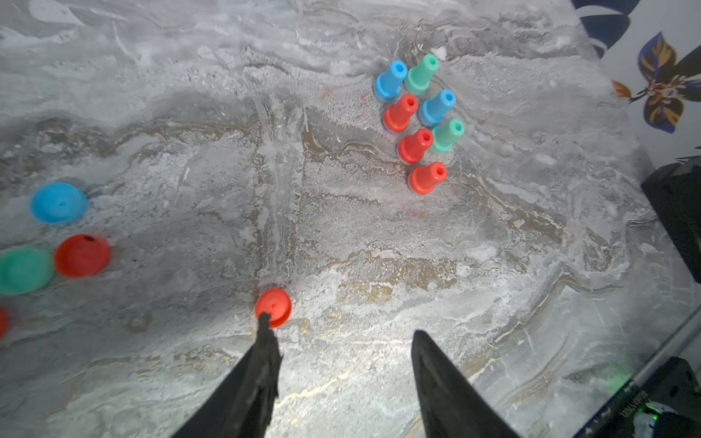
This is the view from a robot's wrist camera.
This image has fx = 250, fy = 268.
Question: If I slice the image with a vertical cut through the gripper, which piece, left or right, would not contain the red round cap at (81, 256)?
Answer: right

Question: Seen from behind a backlit sign showing this photo, does the red round cap at (81, 256) appear to the right or left of the outer red cap at (427, 177)?
Answer: right

Question: If the blue cap at (59, 203) were pushed directly toward the centre of the photo, which way would it move in the image, right or left?
Answer: right

Question: In top-left-origin pixel coordinates, is the y of the red round cap at (81, 256) minus the y of the outer red cap at (427, 177) negative or positive?
Answer: positive

Question: If a scanner moves across this frame left to right, which of the blue cap at (59, 203) or the outer red cap at (427, 177) gets scanned earlier?
Answer: the blue cap

